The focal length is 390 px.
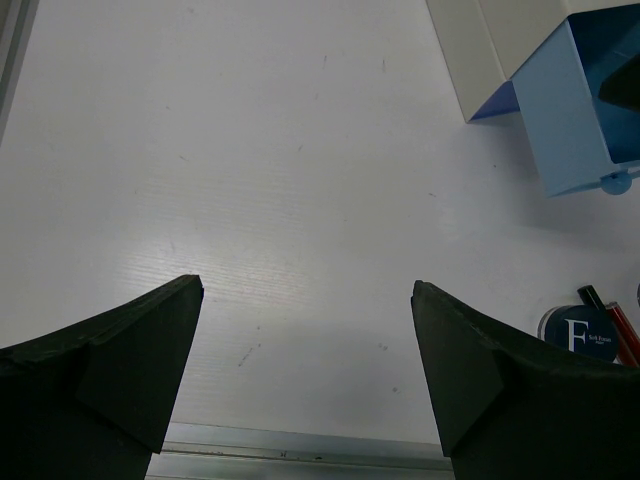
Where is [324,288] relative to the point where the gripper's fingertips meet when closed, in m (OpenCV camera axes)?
(0.010, 0.026, 0.225)

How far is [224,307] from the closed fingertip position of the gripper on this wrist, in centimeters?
23.5

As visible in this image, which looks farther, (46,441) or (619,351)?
(619,351)

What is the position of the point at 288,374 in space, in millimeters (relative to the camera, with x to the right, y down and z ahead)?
(-29, 119, 358)

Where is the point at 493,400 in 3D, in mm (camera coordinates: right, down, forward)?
(35, 32, 79)

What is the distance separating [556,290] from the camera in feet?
1.280

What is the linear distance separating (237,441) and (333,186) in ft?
0.828

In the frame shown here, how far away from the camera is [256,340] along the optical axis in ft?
1.186

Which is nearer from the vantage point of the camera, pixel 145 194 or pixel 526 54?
pixel 526 54

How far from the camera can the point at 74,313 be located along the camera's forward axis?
1.162 feet

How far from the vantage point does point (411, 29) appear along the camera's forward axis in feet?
1.422

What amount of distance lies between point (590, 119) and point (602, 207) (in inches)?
7.38

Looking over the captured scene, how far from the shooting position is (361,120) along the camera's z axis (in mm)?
408

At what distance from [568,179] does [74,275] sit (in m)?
0.429

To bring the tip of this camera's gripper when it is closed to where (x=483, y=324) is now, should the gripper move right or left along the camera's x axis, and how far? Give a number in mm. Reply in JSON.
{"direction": "right", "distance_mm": 47}

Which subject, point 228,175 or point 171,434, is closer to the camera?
point 171,434

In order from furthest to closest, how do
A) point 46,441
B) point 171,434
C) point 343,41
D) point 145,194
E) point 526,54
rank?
point 343,41, point 145,194, point 171,434, point 526,54, point 46,441

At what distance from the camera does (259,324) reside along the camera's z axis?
1.195 ft

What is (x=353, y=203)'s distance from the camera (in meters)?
0.392

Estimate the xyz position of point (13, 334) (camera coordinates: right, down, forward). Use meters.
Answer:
(-0.274, 0.081, 0.347)

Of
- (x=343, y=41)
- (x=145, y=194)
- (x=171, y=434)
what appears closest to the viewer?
(x=171, y=434)

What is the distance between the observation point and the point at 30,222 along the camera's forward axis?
1.200 feet

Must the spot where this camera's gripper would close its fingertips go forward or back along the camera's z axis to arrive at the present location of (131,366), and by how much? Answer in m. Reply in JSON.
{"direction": "back", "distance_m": 0.052}

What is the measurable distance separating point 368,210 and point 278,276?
0.110m

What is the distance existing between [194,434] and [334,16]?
0.446m

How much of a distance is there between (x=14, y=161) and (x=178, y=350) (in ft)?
1.208

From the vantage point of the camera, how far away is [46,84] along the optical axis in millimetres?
392
